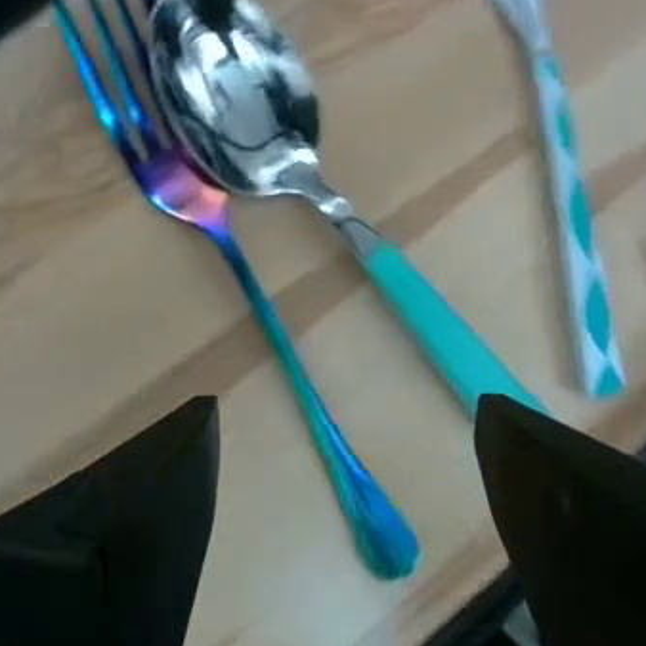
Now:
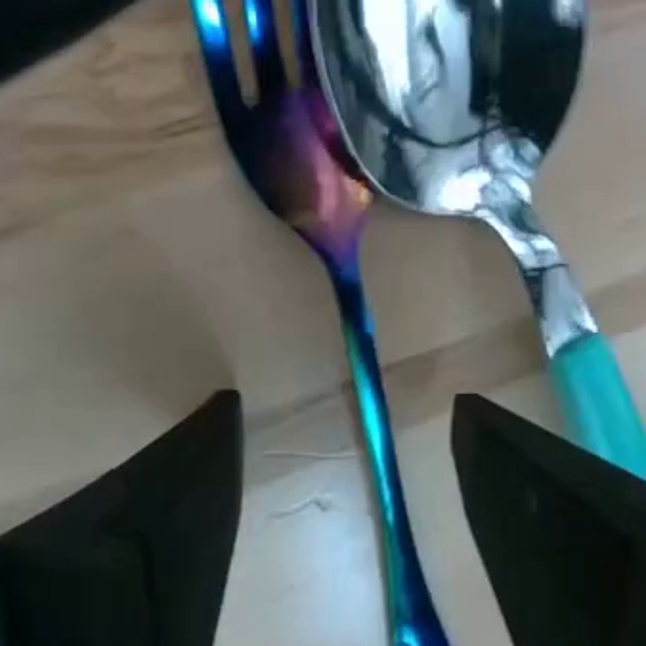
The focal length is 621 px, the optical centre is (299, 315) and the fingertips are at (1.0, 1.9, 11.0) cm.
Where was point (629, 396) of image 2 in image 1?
[428, 284]
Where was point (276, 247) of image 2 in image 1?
[183, 242]
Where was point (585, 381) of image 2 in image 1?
[392, 276]
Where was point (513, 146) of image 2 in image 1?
[296, 142]
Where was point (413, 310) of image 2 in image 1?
[277, 259]
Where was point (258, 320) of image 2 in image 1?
[187, 287]
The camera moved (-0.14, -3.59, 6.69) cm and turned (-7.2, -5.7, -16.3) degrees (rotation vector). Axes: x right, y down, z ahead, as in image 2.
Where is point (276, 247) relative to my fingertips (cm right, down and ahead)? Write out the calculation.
Same point in image 1: (183, 242)
Lens distortion: small
Corrected for the turn = (183, 242) rotated by (7.2, 5.7, 16.3) degrees = (280, 142)
Disparity in y = 142 - 247 = -105 px
Pixels from centre = 142 - 315 = -173 px
Depth = (focal length * move down - pixels from centre * move ahead) / disparity = (621 * (-3.59) - (-173) * 6.69) / (-105) = (-2229.39 - (-1157.37)) / (-105) = -1072.02 / (-105) = 10.2 cm
Right of the camera = (x - centre x) * depth / focal length = (276 - 299) * 10.2 / 621 = -0.4 cm
Down from the camera = (y - centre y) * depth / focal length = (247 - 315) * 10.2 / 621 = -1.1 cm
Offset = (right, down, depth) - fingertips = (-0.4, -1.1, 10.2) - (1.0, 1.9, 11.0) = (-1.4, -3.0, -0.8) cm
Would closing now pinch that exact spot? no
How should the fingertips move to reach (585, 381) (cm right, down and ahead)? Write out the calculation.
Same point in image 1: (392, 276)
Lens distortion: small
Corrected for the turn = (392, 276) rotated by (7.2, 5.7, 16.3) degrees = (476, 234)
Disparity in y = 234 - 381 = -147 px
Pixels from centre = 234 - 315 = -81 px
Depth = (focal length * move down - pixels from centre * move ahead) / disparity = (621 * (-3.59) - (-81) * 6.69) / (-147) = (-2229.39 - (-541.89)) / (-147) = -1687.5 / (-147) = 11.5 cm
Right of the camera = (x - centre x) * depth / focal length = (585 - 299) * 11.5 / 621 = 5.3 cm
Down from the camera = (y - centre y) * depth / focal length = (381 - 315) * 11.5 / 621 = 1.2 cm
Offset = (right, down, depth) - fingertips = (5.3, 1.2, 11.5) - (1.0, 1.9, 11.0) = (4.3, -0.7, 0.5) cm
Would closing now pinch that exact spot? maybe
